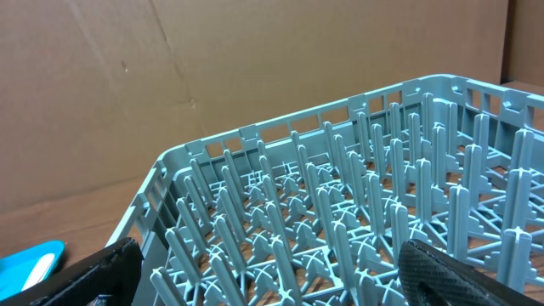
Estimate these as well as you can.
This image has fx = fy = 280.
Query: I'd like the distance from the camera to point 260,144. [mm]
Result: 441mm
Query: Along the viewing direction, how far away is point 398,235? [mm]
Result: 247mm
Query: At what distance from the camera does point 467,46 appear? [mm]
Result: 554mm
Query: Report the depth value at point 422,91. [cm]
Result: 45.5cm
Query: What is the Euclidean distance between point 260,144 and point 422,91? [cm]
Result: 28.2cm
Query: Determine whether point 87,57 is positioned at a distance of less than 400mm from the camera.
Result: No
